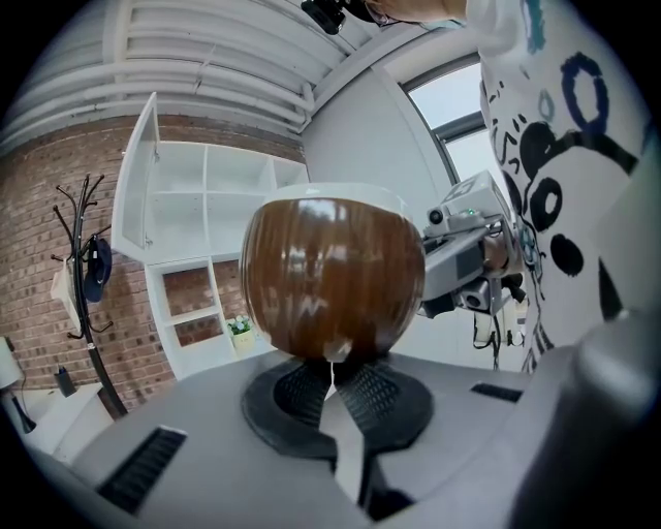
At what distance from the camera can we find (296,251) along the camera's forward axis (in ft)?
0.22

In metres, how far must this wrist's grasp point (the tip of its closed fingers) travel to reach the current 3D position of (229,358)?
0.83

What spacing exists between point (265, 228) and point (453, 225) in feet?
0.62

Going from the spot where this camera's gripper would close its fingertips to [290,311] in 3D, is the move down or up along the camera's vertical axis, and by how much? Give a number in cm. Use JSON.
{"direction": "up", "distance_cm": 3.1}

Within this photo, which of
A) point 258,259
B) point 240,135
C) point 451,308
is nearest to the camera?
point 258,259

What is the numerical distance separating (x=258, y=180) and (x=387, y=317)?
129.8 centimetres

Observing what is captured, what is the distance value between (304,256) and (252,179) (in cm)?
131.0

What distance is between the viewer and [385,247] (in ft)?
0.22

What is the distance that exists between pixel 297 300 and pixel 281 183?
1.34 meters

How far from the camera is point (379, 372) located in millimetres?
69

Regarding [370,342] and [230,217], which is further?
[230,217]

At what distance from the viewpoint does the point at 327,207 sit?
67mm

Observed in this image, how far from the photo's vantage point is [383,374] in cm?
6.6

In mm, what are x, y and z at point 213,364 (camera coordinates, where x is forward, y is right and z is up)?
(570, -561, -488)

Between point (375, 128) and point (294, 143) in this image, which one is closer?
point (375, 128)

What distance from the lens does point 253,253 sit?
0.244 feet

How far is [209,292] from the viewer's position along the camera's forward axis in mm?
816

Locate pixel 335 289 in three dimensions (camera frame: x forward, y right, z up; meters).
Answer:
(0.066, 0.002, -0.011)

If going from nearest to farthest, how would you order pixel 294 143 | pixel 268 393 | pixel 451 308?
pixel 268 393 < pixel 451 308 < pixel 294 143

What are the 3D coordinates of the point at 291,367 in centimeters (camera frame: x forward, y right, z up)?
(7.2, -2.0, -5.5)

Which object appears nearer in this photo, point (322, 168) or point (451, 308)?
point (451, 308)

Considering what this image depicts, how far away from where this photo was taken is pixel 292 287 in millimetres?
68

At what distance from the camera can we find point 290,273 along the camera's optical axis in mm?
67

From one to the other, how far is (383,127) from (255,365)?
4.763 ft

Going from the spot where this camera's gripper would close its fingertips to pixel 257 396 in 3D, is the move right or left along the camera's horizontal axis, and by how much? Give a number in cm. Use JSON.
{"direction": "left", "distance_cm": 3.7}

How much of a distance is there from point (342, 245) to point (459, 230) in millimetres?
159

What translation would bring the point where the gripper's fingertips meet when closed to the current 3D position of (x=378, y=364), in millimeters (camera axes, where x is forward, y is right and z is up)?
(-34, 19, -3)
